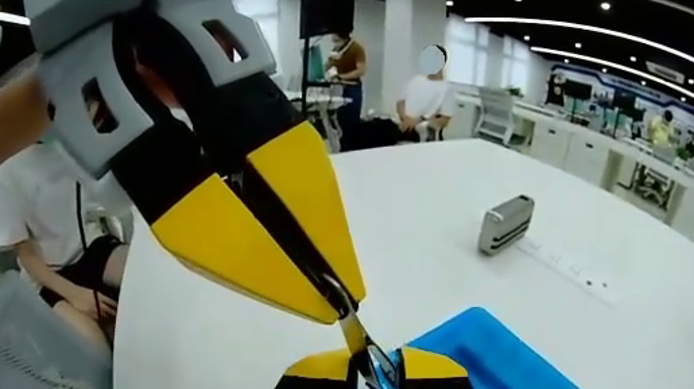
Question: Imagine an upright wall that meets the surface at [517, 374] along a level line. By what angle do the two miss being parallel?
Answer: 9 deg

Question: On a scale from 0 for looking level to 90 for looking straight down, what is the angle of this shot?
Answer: 25 deg

